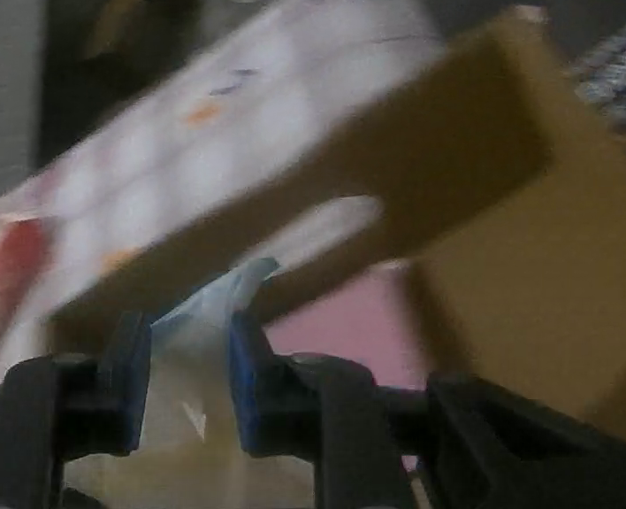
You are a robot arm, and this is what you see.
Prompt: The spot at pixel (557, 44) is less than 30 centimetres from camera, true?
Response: no

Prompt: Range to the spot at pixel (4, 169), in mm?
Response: around 1008 millimetres

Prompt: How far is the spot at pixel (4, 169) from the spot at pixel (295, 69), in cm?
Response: around 72.6 centimetres

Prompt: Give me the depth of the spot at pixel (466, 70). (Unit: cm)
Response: around 27.6 centimetres

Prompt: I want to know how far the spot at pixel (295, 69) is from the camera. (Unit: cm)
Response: around 47.8 centimetres

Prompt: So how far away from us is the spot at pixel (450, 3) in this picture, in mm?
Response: around 518 millimetres

